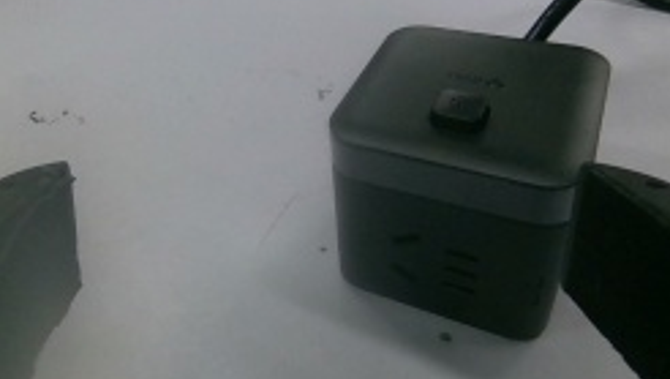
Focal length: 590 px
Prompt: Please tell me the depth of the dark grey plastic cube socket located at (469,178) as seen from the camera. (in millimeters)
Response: Maybe 135 mm.

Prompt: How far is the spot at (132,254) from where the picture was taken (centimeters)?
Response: Its depth is about 19.4 cm.

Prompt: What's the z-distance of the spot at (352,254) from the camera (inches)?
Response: Roughly 6.7 in.

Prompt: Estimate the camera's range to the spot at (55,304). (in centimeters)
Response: Around 8.6 cm.

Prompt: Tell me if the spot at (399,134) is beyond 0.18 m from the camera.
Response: nope

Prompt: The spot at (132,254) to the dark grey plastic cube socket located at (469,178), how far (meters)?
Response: Looks like 0.117 m.

